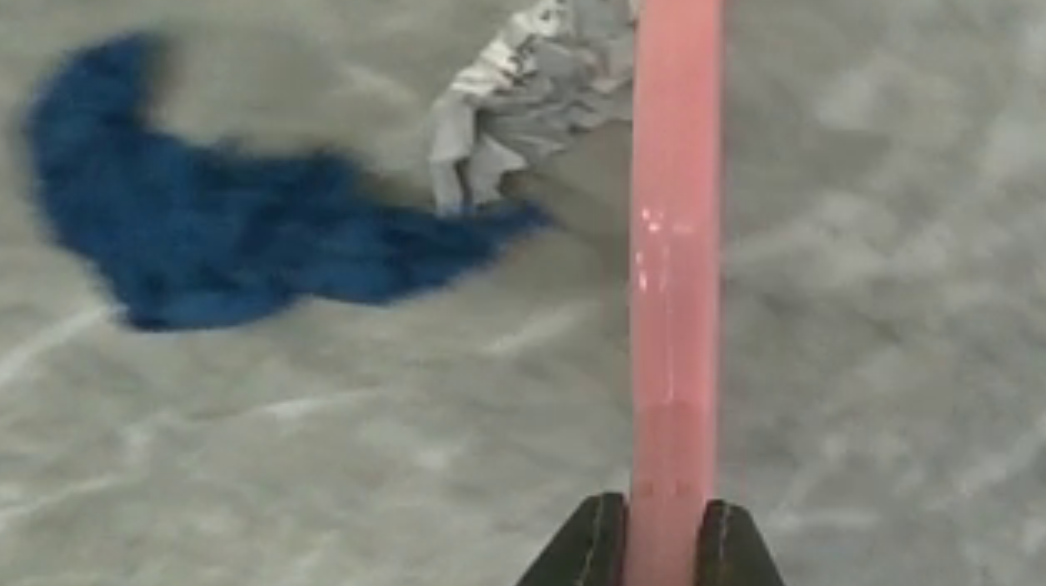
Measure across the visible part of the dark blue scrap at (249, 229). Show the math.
Physical size ≈ 6.7 cm
Edge pixels: (28, 127), (400, 298)
Size in the image = √((400 - 28)² + (298 - 127)²) = 409 px
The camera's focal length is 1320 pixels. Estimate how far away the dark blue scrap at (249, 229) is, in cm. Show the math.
Depth = focal length × physical size / size in the image = 1320 × 6.7 / 409 = 21.6 cm
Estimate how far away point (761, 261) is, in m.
0.278
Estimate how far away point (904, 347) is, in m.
0.301
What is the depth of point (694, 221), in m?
0.151
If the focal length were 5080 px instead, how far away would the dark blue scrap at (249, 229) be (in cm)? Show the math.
Depth = focal length × physical size / size in the image = 5080 × 6.7 / 409 = 83.2 cm
